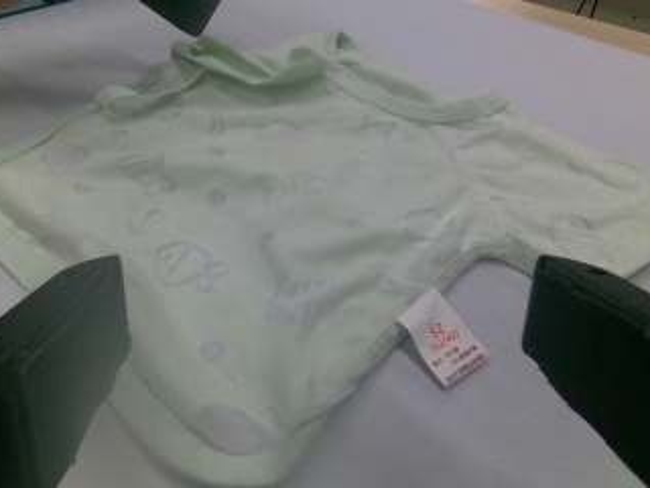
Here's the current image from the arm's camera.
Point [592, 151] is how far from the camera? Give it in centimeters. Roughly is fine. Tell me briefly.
About 23 cm from the camera.

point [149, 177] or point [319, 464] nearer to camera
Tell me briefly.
Going with point [319, 464].

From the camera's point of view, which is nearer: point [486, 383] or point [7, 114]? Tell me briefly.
Point [486, 383] is closer.

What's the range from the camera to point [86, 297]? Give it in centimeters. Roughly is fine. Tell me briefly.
Point [86, 297] sits about 7 cm away.

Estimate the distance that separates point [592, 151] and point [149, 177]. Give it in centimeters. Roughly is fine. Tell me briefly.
Looks like 21 cm.

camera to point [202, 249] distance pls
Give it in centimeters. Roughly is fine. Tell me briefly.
I'd estimate 17 cm.

